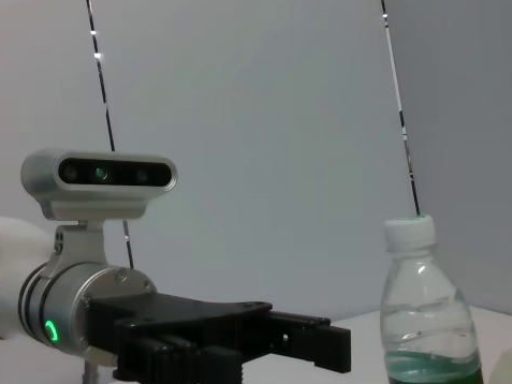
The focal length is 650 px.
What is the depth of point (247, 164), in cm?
86.9
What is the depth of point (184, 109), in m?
0.845
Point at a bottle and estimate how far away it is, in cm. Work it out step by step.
Location: (427, 326)
Edges: (381, 321), (468, 308)
Span in pixels = sqrt((468 - 381)**2 + (321 - 308)**2) = 88 px
Physical span ~ 5.6 cm
Depth = focal length * physical span / span in pixels = 650 * 5.6 / 88 = 41.4 cm
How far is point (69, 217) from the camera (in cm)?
38.8
